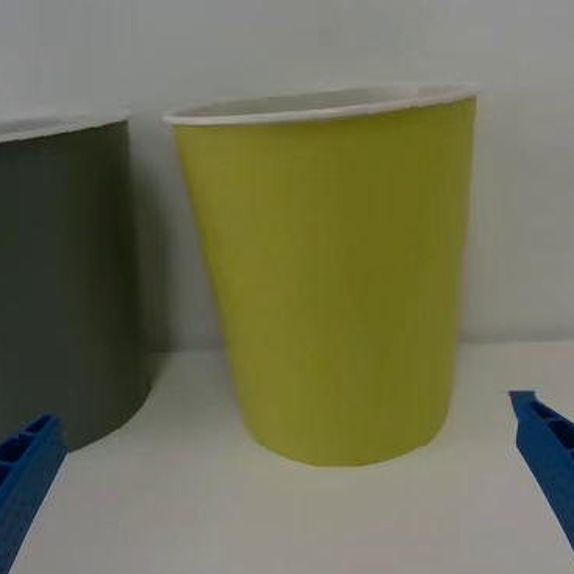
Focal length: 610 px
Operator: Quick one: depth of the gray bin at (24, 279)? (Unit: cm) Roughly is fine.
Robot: 39 cm.
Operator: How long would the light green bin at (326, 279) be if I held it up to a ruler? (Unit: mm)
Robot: Approximately 280 mm.
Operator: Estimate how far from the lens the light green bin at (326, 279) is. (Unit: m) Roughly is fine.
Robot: I'd estimate 0.35 m.
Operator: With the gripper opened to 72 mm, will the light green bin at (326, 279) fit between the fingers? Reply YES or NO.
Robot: NO
